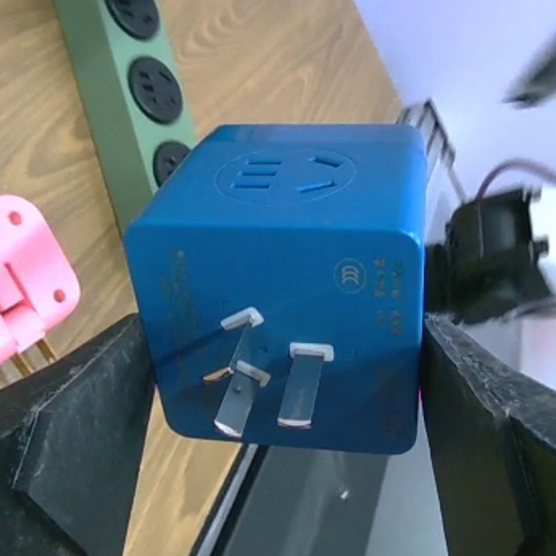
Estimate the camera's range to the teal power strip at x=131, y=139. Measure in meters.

0.304

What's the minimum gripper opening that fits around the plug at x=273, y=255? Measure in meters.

0.058

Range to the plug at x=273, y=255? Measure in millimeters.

121

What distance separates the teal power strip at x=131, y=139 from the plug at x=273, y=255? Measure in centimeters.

20.7

